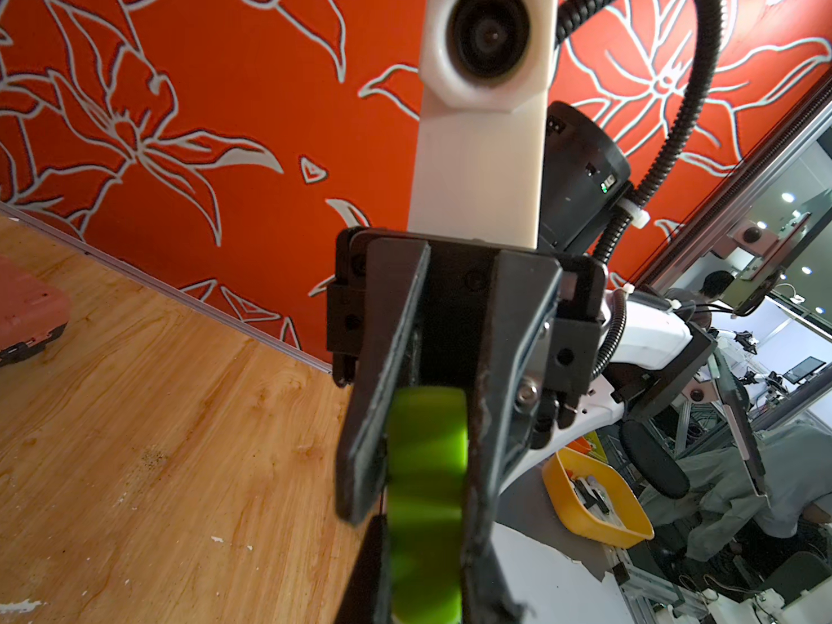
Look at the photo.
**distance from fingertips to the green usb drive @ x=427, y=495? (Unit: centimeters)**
I'd put it at 1.8 centimeters.

